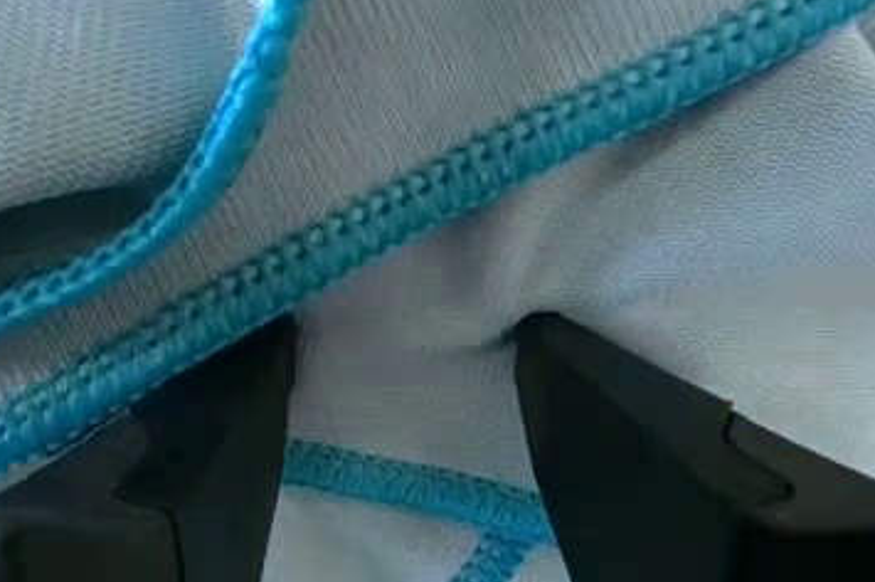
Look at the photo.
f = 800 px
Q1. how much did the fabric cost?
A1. can't tell from the photo

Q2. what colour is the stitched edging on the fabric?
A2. blue

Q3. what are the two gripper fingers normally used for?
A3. grasping and holding things

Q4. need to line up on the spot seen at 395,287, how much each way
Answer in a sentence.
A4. For the TCP to aim directly at the spot seen at 395,287, the required in-plane correction is 0.1 inches left and 0.6 inches up.

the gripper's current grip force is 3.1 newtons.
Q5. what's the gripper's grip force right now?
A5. the grip force is 3.1 newtons.

